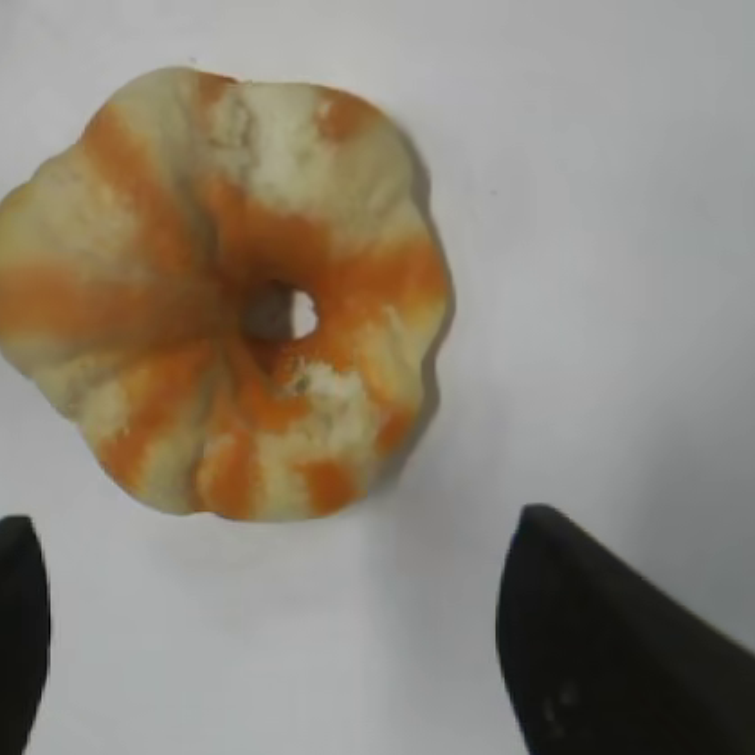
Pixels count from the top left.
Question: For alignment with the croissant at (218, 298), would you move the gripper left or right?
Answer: Pretty sure it's left.

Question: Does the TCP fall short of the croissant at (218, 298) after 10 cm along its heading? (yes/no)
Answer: no

